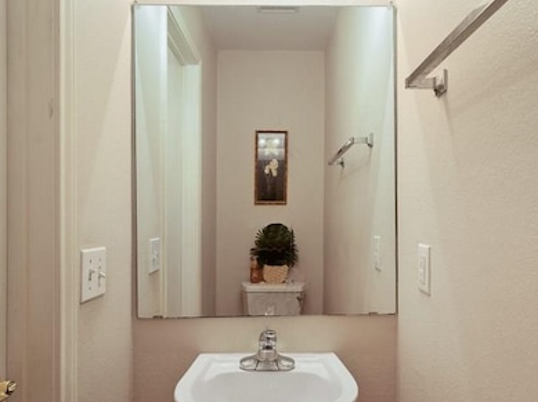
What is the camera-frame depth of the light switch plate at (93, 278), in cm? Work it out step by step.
Edges: (93, 247), (93, 299)
True size across the line of sight ≈ 12.2 cm
Size in the image = 299 − 247 = 52 px
Focal length ≈ 410 px
Depth = focal length × true size / size in the image = 410 × 12.2 / 52 = 96.2 cm
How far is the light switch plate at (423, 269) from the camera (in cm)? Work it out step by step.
Edges: (424, 243), (424, 294)
True size across the line of sight ≈ 13.1 cm
Size in the image = 294 − 243 = 51 px
Depth = focal length × true size / size in the image = 410 × 13.1 / 51 = 105.3 cm
